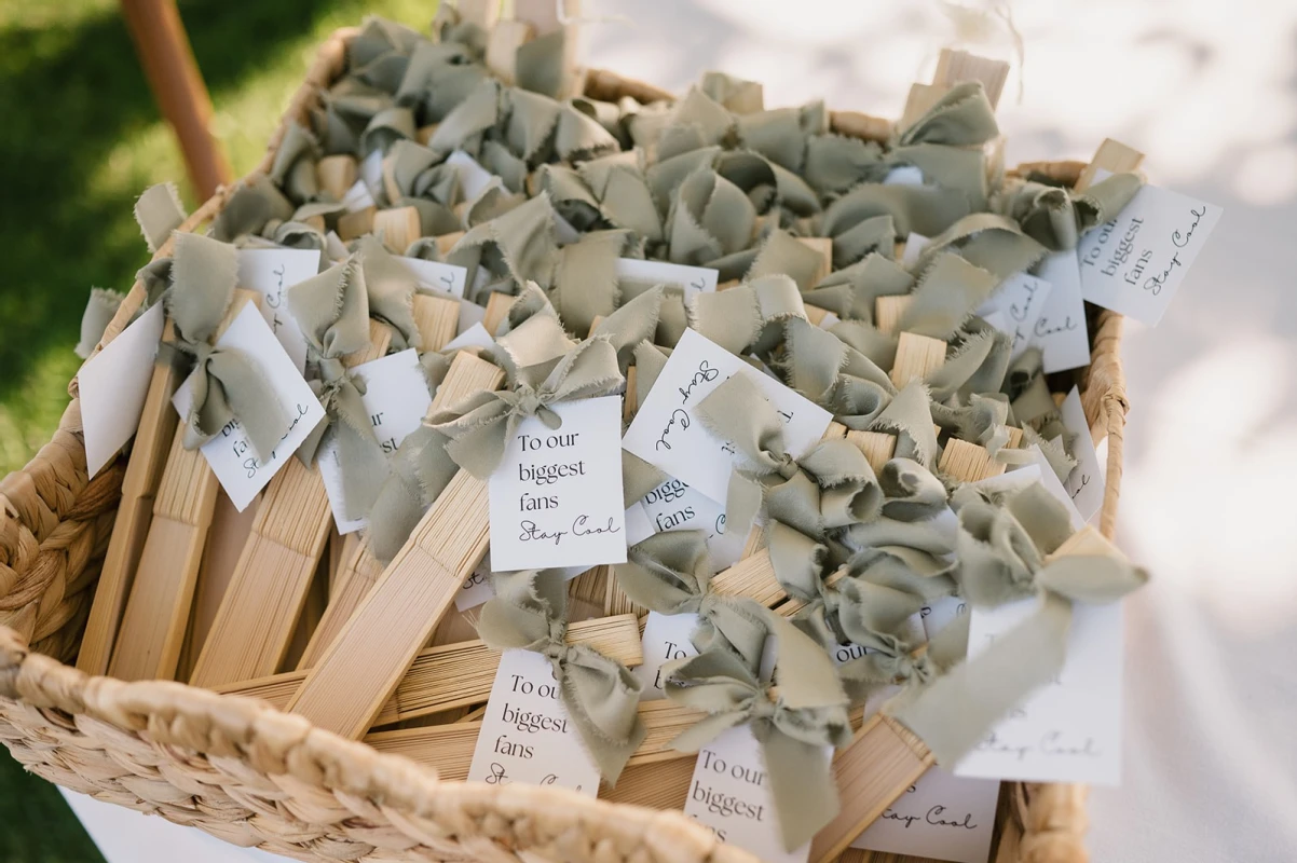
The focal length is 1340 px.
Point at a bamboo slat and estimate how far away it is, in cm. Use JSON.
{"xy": [455, 673], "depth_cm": 51.4}
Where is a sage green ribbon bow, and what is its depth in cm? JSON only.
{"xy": [1032, 642], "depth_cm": 42.5}
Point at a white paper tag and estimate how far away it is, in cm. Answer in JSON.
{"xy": [688, 436], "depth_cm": 49.8}
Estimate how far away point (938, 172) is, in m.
0.603
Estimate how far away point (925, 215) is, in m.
0.608
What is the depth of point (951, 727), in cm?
43.0
